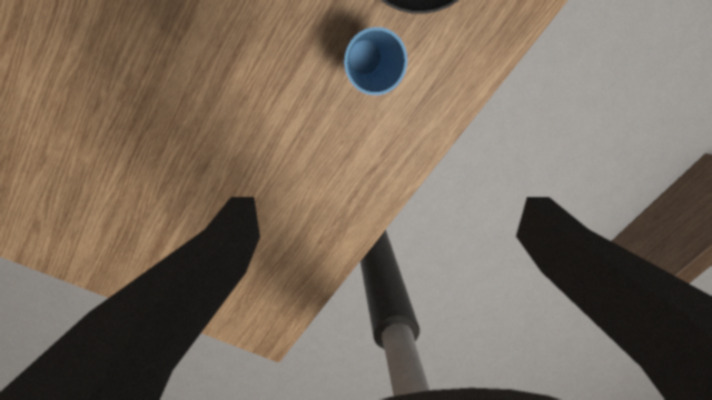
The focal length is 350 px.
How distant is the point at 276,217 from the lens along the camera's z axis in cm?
55.4

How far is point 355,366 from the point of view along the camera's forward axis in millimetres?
1719

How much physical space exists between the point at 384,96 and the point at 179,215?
35.7cm

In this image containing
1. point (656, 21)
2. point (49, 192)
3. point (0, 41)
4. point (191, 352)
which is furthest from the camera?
point (191, 352)

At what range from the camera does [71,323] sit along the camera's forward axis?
1.458m

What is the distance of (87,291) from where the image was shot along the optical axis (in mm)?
1400

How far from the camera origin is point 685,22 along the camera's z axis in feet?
3.850

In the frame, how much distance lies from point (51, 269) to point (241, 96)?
0.423 meters

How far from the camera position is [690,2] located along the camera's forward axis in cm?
114.8

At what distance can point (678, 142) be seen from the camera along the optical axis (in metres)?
1.362

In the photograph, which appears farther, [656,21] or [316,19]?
[656,21]

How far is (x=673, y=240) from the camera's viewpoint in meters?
1.330

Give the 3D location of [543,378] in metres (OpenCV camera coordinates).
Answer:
(1.015, 0.967, 1.893)

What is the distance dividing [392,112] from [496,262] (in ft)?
4.067

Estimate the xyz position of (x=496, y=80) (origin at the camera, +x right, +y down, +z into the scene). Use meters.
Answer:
(0.199, -0.169, 0.495)

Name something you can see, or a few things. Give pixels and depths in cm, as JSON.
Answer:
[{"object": "cup", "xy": [375, 61], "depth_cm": 46.6}]

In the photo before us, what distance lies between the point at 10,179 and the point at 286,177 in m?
0.382

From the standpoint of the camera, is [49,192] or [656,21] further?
[656,21]
